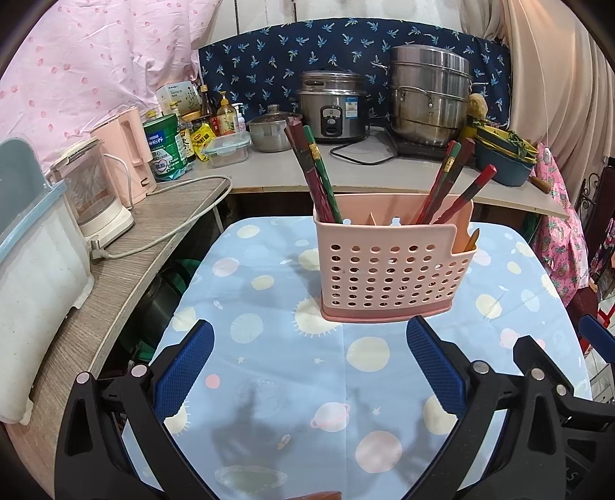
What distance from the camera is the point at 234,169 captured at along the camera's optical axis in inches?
25.37

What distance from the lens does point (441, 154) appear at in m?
0.596

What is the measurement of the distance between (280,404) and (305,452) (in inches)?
2.46

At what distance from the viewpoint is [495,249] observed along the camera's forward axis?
1.174 ft

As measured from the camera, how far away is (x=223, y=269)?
382 millimetres

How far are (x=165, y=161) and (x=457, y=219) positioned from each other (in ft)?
2.470

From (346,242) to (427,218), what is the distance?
0.101 metres

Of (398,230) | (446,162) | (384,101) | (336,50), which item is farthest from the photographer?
(384,101)

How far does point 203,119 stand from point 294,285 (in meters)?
0.773

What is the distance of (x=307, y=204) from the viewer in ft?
1.938

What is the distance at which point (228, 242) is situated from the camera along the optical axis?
17.27 inches

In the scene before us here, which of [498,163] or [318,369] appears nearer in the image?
[318,369]

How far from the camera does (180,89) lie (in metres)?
0.742

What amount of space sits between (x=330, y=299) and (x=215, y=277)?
204 mm

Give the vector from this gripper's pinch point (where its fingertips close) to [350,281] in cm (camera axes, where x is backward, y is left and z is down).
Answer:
(-11.7, -4.5, -0.1)

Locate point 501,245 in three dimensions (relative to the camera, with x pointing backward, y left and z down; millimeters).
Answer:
(-362, -392, -7)

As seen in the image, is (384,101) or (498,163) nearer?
(498,163)

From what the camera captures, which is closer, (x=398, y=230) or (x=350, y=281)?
(x=398, y=230)

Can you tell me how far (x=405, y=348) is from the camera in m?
0.249

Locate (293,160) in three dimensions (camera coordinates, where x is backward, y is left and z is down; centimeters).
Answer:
(-65.7, 4.3, -26.1)

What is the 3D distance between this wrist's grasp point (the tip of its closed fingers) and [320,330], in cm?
16.7

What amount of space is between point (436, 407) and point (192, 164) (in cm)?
85.7

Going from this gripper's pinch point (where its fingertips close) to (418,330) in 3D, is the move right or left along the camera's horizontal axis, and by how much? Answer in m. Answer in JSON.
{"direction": "right", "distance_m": 0.050}

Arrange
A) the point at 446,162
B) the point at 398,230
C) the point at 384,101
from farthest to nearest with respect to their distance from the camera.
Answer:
the point at 384,101
the point at 446,162
the point at 398,230

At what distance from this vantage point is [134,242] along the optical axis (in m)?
0.361

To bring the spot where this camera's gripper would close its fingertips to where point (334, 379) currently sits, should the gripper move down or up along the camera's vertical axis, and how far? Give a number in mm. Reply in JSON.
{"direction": "down", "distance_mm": 108}

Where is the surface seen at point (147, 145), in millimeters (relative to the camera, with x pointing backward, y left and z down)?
(-431, 388, -250)
